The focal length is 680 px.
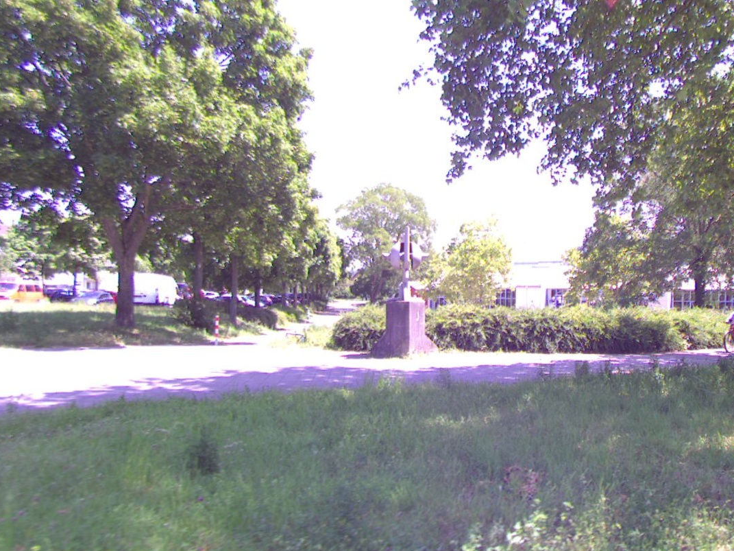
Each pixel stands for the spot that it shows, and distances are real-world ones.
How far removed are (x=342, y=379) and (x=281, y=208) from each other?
9.83 meters

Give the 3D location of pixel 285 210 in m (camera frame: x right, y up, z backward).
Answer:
(-2.49, 1.93, -22.10)

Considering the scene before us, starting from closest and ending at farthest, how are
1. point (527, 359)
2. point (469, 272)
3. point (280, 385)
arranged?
point (280, 385), point (527, 359), point (469, 272)

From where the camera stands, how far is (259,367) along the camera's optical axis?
14999 millimetres

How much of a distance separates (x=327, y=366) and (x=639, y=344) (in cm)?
1003

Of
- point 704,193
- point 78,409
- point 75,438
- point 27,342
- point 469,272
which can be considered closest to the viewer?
point 75,438

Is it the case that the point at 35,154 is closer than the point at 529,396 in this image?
No

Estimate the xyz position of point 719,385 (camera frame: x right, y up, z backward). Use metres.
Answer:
(5.66, -1.69, -10.27)

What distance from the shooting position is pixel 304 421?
8331 mm

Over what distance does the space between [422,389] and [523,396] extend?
1.82 meters

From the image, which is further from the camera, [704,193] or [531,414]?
[704,193]

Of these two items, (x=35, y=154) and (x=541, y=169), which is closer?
(x=541, y=169)

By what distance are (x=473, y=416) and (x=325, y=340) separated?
12.6 meters

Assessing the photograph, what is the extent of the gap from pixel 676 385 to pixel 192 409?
7189mm

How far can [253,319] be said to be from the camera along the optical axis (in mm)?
47077

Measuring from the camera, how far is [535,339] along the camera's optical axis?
19341 mm

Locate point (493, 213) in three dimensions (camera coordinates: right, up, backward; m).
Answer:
(11.12, 5.21, -58.55)

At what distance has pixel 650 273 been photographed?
1184 inches

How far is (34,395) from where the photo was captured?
11040mm

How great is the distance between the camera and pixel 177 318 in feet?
104

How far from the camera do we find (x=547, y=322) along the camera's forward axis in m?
19.3

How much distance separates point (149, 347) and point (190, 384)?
7160mm

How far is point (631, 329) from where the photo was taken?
63.6 ft
